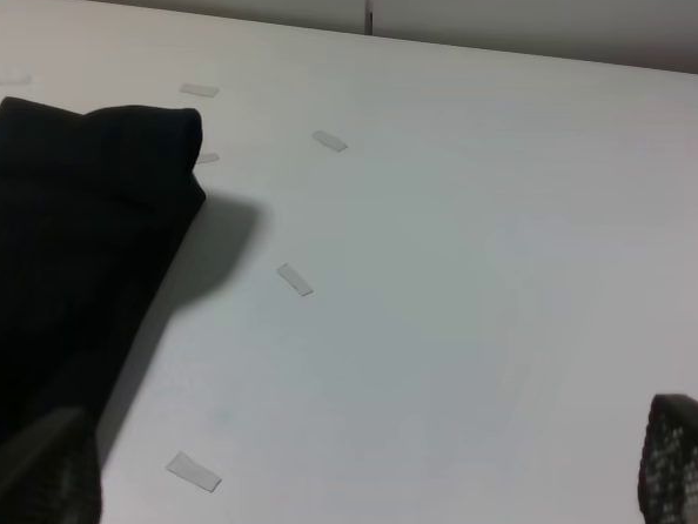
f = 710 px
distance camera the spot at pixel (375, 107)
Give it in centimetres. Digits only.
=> 59.2
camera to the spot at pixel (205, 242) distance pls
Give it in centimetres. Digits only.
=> 48.3
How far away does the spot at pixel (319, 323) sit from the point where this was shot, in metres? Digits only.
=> 0.436
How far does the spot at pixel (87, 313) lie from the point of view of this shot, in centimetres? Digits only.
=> 39.8
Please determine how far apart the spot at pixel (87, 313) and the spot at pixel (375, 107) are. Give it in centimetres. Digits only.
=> 30.0
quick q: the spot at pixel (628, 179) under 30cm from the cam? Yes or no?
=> no
